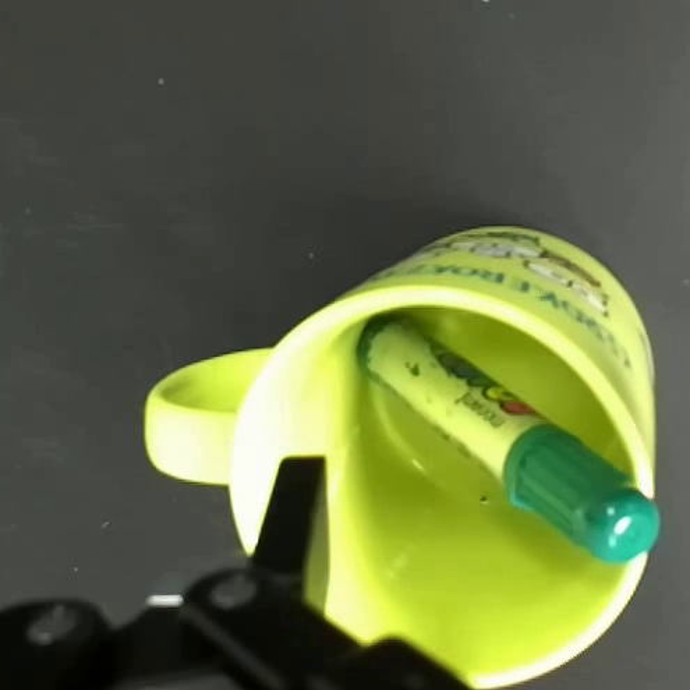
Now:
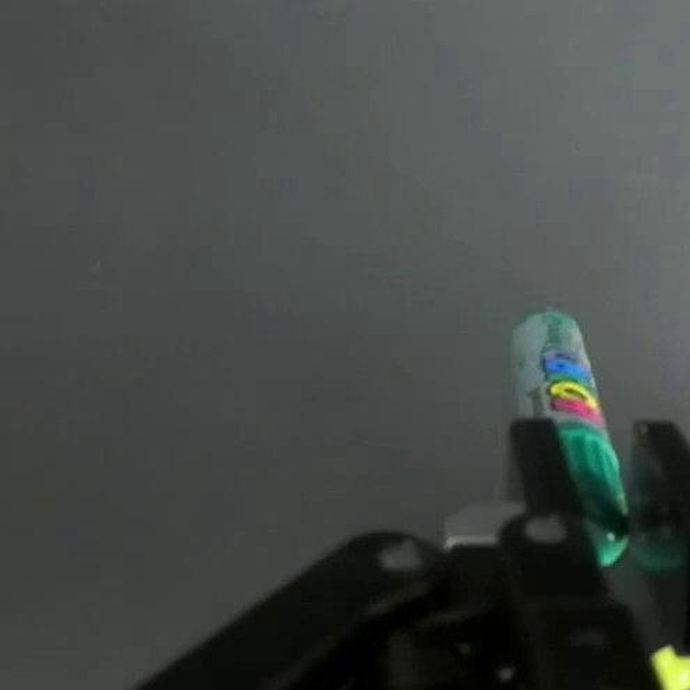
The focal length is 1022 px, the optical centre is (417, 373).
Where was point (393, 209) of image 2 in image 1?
out of view
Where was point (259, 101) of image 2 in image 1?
out of view
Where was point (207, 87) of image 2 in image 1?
out of view
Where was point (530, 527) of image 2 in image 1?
on the gripper
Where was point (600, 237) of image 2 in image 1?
out of view
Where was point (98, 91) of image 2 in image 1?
out of view
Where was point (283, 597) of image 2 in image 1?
on the gripper
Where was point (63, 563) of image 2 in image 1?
out of view
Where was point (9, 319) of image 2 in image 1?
out of view
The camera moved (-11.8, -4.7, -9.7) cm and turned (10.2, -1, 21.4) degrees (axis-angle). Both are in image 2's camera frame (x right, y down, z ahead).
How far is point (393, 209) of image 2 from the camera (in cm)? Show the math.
Match in image 1: out of view, so can't triangulate
Depth ≈ 38.9 cm
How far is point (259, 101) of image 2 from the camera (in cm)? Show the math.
Match in image 1: out of view, so can't triangulate
Depth ≈ 39.0 cm
